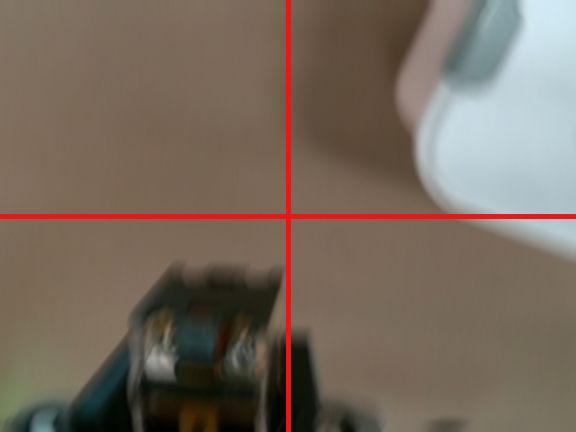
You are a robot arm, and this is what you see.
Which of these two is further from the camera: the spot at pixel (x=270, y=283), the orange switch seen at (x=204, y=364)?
The spot at pixel (x=270, y=283).
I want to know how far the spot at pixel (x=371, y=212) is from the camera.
665 millimeters.
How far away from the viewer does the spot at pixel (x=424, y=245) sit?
694 millimeters.
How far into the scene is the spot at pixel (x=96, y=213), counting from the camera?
618 millimeters.
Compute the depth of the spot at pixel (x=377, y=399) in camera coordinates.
784 millimeters.
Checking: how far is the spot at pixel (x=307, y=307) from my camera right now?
708 millimeters.
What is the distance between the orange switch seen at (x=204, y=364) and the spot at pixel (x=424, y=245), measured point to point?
585 millimeters.
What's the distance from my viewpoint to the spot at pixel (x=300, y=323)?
717 millimeters.
